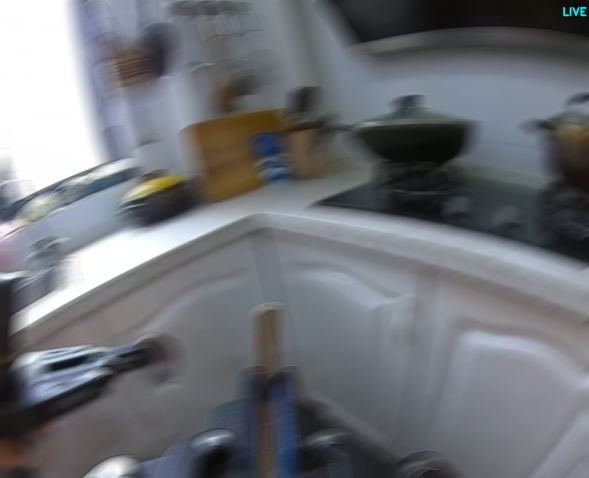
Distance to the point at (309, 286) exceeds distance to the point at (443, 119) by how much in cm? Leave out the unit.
17.9
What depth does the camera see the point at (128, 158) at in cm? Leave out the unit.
107.5
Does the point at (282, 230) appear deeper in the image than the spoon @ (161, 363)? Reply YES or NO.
YES
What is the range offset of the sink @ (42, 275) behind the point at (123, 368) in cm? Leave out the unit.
52.4
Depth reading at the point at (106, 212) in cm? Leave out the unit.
99.1
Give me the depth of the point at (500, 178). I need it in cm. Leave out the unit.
77.7
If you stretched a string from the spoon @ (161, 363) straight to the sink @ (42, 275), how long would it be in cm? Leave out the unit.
82.5
